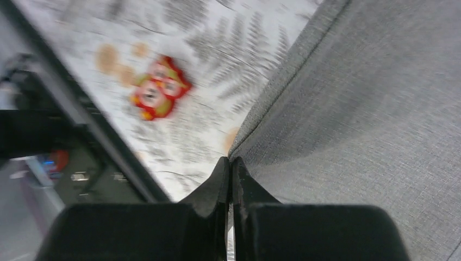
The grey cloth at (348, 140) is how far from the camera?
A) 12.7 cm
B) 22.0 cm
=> B
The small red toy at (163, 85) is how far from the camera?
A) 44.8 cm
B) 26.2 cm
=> B
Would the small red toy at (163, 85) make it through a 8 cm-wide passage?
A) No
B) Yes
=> B
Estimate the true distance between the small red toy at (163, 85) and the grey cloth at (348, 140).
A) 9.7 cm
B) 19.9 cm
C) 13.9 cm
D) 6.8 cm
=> B
